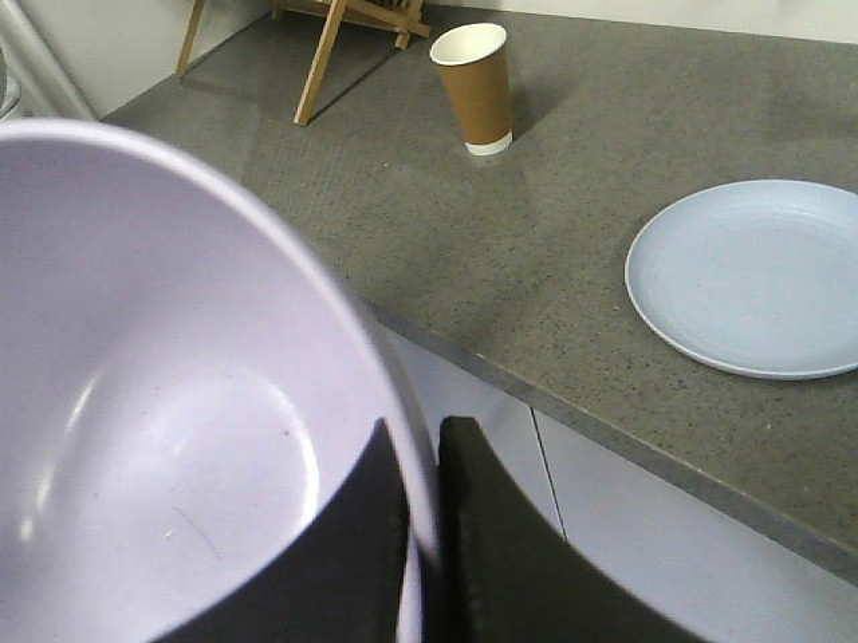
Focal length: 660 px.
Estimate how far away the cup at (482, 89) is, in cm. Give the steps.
Real span ≈ 7.4 cm
Edge pixels: (445, 92), (509, 87)
Span in the image = √((509 − 445)² + (92 − 87)²) = 64 px
Depth = focal length × real span ÷ span in the image = 660 × 7.4 ÷ 64 = 76.3 cm
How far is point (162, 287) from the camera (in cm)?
15.3
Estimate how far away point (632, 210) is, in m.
0.676
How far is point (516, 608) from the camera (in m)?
0.063
